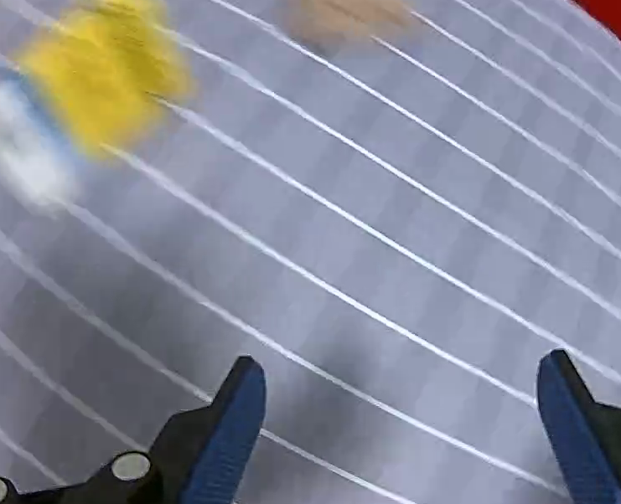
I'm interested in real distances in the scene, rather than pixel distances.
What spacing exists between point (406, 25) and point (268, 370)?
19.4 cm

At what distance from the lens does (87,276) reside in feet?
0.682

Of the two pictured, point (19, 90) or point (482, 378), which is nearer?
point (19, 90)

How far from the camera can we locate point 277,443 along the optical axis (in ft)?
0.658

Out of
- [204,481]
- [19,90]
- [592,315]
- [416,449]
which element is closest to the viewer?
[204,481]

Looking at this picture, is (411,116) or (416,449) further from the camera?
(411,116)

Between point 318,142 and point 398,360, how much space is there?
0.108 meters

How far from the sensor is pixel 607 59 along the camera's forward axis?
0.972 feet

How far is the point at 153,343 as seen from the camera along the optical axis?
0.205 meters

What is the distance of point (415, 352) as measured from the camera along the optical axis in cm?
21.9

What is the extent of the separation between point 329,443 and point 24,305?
143 mm

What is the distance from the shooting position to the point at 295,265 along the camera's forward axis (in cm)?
22.3

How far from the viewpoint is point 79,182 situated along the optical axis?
217 mm

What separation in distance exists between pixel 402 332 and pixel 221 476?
0.480ft

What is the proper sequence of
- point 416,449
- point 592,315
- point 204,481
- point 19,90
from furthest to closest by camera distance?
point 592,315 → point 416,449 → point 19,90 → point 204,481

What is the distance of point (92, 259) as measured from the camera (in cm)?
21.0

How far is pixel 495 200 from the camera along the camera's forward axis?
0.248 metres

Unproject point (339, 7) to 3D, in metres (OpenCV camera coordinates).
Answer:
(0.012, -0.127, 0.248)

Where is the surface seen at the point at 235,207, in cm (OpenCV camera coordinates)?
(-3.3, -2.0, 22.7)

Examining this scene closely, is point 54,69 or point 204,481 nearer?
point 204,481

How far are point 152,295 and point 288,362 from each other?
0.063m

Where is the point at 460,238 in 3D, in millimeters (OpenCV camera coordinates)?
(71, -6, 239)

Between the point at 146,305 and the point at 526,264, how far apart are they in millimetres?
180
